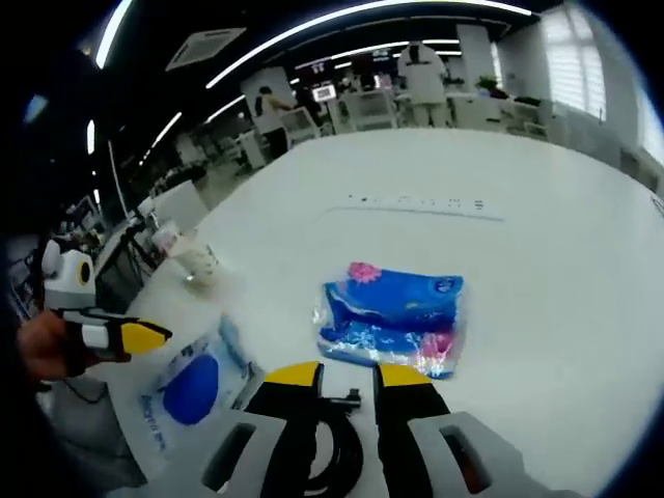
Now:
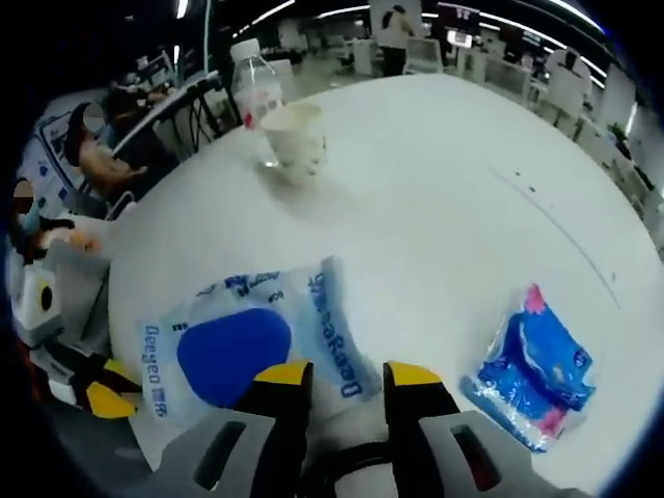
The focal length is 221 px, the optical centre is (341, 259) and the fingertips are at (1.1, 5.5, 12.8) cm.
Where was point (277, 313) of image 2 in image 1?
[208, 355]
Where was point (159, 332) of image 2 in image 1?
[151, 397]
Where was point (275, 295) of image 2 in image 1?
[205, 345]
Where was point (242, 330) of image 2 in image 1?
[193, 372]
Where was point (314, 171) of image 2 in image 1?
[211, 271]
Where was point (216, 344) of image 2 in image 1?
[183, 387]
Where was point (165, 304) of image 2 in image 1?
[152, 383]
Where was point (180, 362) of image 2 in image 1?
[166, 409]
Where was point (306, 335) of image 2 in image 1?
[224, 361]
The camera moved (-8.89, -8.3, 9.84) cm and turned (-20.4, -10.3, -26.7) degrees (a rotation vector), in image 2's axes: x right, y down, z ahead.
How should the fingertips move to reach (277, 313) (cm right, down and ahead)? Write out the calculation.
Match in image 1: (208, 355)
Lens distortion: large, but it has little effect on this depth
Corrected for the turn = (208, 355) rotated by (20.4, 10.3, 26.7) degrees = (252, 218)
Parallax in y = 218 - 313 = -95 px
Pixels from centre = 218 - 259 = -41 px
Depth = (focal length * move down - pixels from centre * move ahead) / parallax = (221 * (-8.3) - (-41) * 9.84) / (-95) = (-1834.3 - (-403.44)) / (-95) = -1430.86 / (-95) = 15.1 cm
Right of the camera ≈ -4.7 cm
Down from the camera ≈ 3.9 cm
From the fingertips = (right, down, depth) - fingertips = (-4.7, 3.9, 15.1) - (1.1, 5.5, 12.8) = (-5.8, -1.6, 2.3) cm
Between the fingers? no
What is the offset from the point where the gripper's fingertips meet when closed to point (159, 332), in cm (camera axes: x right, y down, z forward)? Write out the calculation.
Match in image 1: (151, 397)
Lens distortion: large, but it has little effect on this depth
Corrected for the turn = (151, 397) rotated by (20.4, 10.3, 26.7) degrees = (205, 227)
Parallax in y = 227 - 332 = -105 px
Pixels from centre = 227 - 259 = -32 px
Depth = (focal length * move down - pixels from centre * move ahead) / parallax = (221 * (-8.3) - (-32) * 9.84) / (-105) = (-1834.3 - (-314.88)) / (-105) = -1519.42 / (-105) = 14.5 cm
Right of the camera ≈ -17.2 cm
Down from the camera ≈ 6.9 cm
From the fingertips = (right, down, depth) - fingertips = (-17.2, 6.9, 14.5) - (1.1, 5.5, 12.8) = (-18.3, 1.4, 1.7) cm
Between the fingers? no
